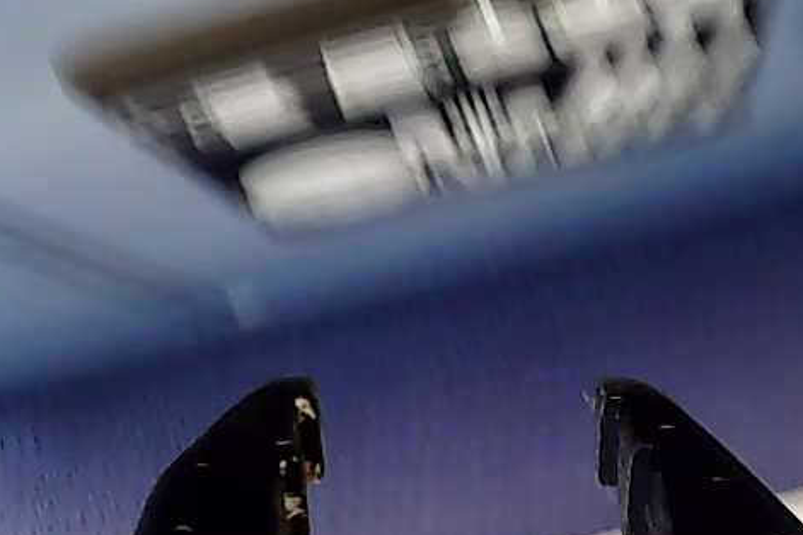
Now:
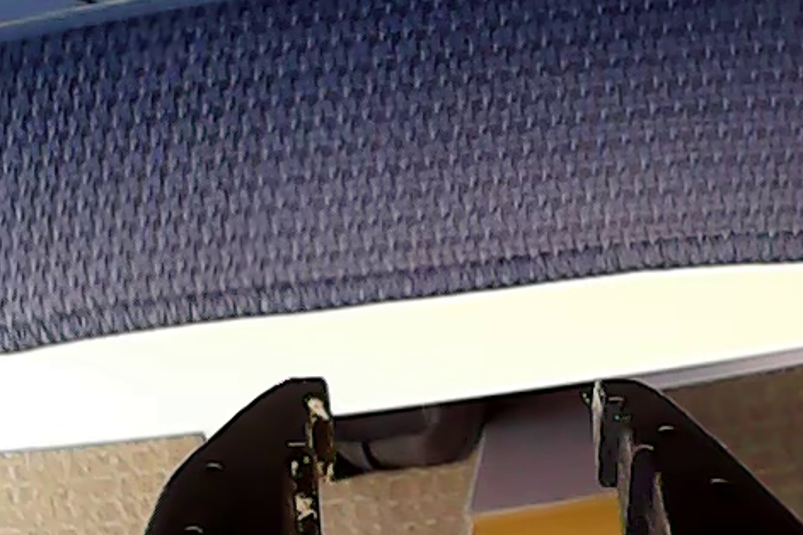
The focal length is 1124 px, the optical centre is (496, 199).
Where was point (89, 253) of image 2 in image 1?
out of view
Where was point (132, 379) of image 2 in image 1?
out of view
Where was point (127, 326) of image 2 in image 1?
out of view
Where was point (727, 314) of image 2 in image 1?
out of view
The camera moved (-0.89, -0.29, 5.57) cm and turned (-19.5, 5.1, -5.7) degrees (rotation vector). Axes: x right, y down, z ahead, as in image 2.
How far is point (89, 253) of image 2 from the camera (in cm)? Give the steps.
Same point in image 1: out of view, so can't triangulate
Depth by eye ≈ 31.7 cm
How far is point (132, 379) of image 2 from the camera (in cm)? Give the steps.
Same point in image 1: out of view, so can't triangulate
Depth by eye ≈ 36.8 cm
